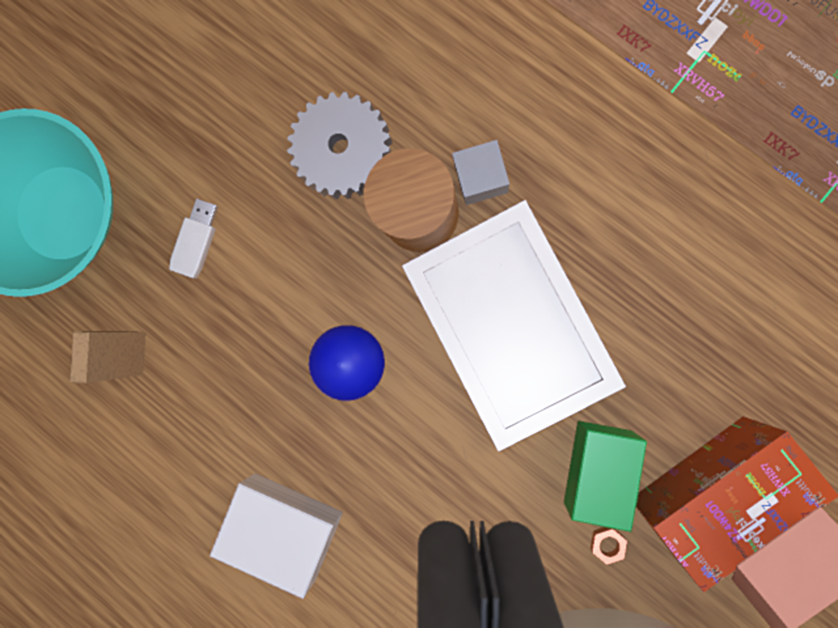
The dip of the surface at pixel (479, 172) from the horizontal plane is 0 deg.
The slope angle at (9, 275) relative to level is 61 deg.
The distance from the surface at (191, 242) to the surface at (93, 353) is 8cm.
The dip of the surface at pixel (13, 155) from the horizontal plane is 59 deg.
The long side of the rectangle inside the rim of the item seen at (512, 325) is 9cm.
